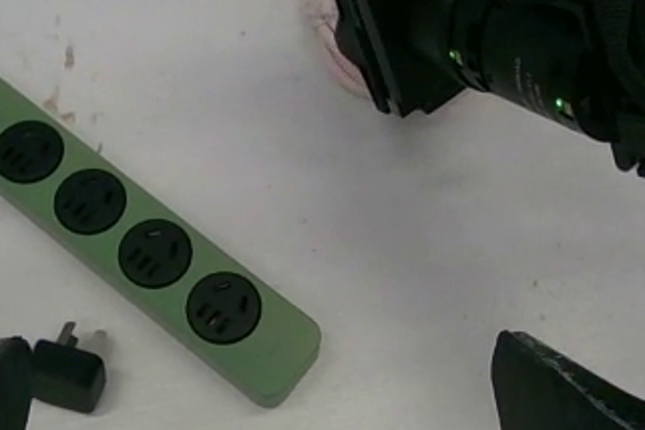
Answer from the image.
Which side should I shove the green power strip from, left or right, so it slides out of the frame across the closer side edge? right
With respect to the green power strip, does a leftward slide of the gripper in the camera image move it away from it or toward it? toward it
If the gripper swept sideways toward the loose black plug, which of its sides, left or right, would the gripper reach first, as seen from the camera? right
